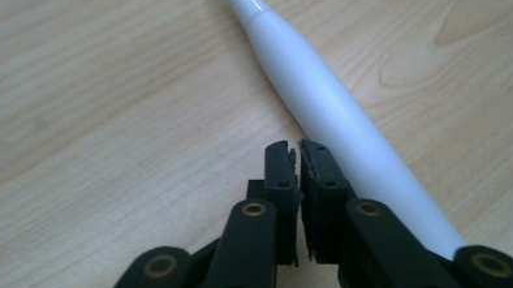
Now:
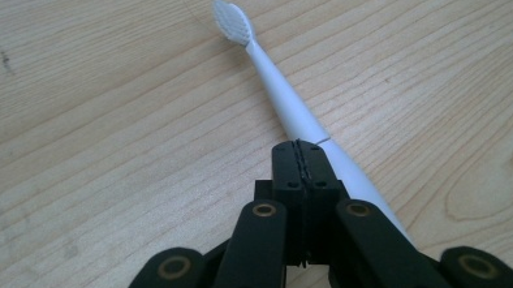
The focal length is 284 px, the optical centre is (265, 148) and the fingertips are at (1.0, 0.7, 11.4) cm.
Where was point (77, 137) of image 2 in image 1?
[40, 30]
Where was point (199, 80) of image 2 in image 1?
out of view
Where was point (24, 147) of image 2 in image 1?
out of view
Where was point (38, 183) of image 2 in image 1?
[4, 70]
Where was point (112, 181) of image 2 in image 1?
[78, 67]
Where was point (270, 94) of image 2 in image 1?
out of view
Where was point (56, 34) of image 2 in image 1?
out of view
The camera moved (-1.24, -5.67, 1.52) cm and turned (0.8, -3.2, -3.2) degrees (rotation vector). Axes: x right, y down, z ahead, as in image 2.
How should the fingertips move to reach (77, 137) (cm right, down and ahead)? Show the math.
Same point in image 1: (40, 30)
Lens distortion: small
Corrected for the turn = (40, 30) rotated by (-0.8, 3.2, 3.2) degrees = (72, 28)
Shift in y = 28 - 137 = -109 px
Pixels from centre = 28 - 148 = -120 px
Depth = (focal length * move down - pixels from centre * move ahead) / shift = (284 * (-5.67) - (-120) * 1.52) / (-109) = (-1610.28 - (-182.4)) / (-109) = -1427.88 / (-109) = 13.1 cm
Right of the camera = (x - centre x) * depth / focal length = (77 - 265) * 13.1 / 284 = -8.7 cm
Down from the camera = (y - centre y) * depth / focal length = (137 - 148) * 13.1 / 284 = -0.5 cm
Offset = (right, down, depth) - fingertips = (-8.7, -0.5, 13.1) - (1.0, 0.7, 11.4) = (-9.7, -1.2, 1.7) cm
If I closed now, would that point be between the fingertips? no
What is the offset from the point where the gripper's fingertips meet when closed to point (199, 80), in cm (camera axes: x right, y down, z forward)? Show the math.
Same point in image 1: out of view, so can't triangulate
Depth by eye ≈ 14.0 cm
Right of the camera = (x - centre x) * depth / focal length = (199 - 265) * 14.0 / 284 = -3.3 cm
Down from the camera = (y - centre y) * depth / focal length = (80 - 148) * 14.0 / 284 = -3.4 cm
Offset = (right, down, depth) - fingertips = (-3.3, -3.4, 14.0) - (1.0, 0.7, 11.4) = (-4.3, -4.1, 2.6) cm
If I closed now, would that point be between the fingertips? no
